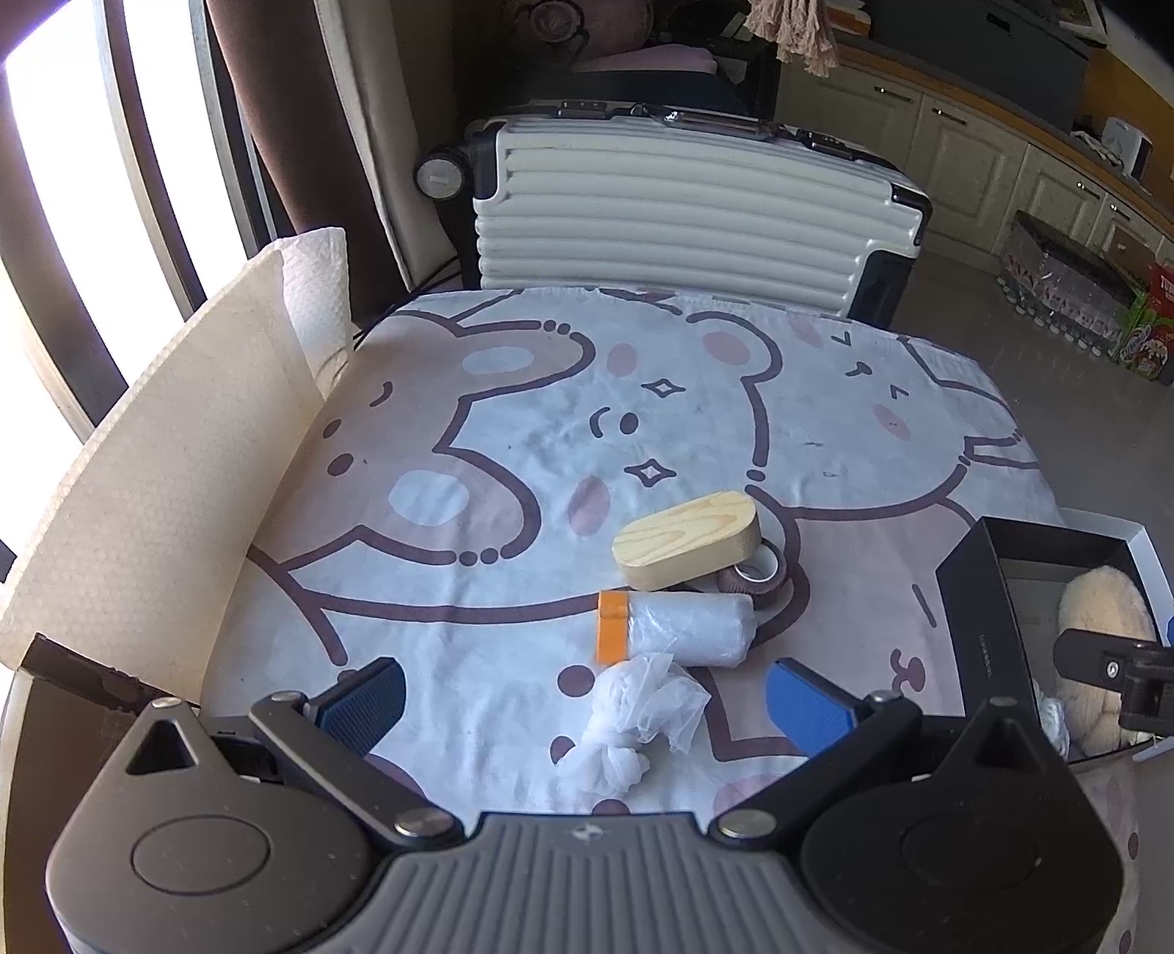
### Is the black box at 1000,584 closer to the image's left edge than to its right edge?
No.

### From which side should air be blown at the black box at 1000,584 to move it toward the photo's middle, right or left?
Right.

